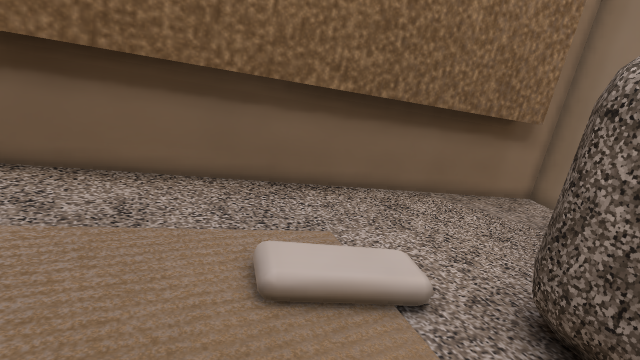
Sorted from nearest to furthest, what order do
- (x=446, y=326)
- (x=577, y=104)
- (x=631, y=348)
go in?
(x=631, y=348), (x=446, y=326), (x=577, y=104)

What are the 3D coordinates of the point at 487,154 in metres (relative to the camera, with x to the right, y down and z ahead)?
(0.442, -0.067, 1.064)

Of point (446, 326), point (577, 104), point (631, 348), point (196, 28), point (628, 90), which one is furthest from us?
point (577, 104)

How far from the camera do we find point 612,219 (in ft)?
1.274

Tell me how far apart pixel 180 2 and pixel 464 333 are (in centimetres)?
61.4

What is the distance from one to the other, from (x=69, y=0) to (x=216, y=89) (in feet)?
0.861

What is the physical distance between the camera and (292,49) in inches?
27.95

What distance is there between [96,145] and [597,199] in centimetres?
75.3

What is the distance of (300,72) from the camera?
2.391ft

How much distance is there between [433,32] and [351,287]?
56.8 centimetres

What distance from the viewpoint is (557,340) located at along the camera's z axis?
1.611ft

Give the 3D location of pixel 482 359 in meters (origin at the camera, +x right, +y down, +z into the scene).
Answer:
(0.172, 0.191, 0.428)

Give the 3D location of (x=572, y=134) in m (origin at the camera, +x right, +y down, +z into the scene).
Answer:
(0.672, -0.121, 1.073)

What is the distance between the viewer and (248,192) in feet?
2.545

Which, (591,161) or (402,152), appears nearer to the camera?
(591,161)

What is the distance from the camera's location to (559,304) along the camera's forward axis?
43.5cm

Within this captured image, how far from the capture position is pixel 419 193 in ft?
3.306

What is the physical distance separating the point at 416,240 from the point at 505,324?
22.8cm

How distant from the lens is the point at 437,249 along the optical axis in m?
0.689

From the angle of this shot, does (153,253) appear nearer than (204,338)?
No

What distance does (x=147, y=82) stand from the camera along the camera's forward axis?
28.24 inches

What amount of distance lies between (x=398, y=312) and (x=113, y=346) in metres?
0.298

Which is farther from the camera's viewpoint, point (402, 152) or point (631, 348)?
point (402, 152)
